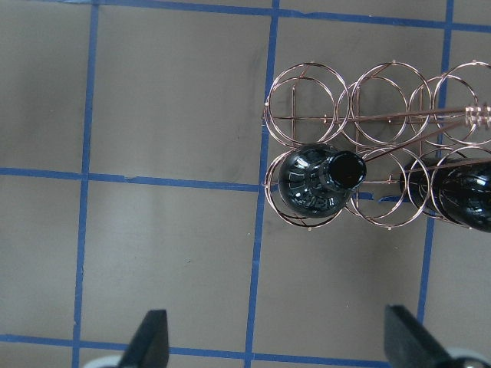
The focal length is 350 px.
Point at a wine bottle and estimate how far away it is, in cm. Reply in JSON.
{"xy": [326, 178], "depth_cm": 23.7}
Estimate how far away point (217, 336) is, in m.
0.50
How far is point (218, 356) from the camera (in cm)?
50.4
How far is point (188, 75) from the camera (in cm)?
48.3
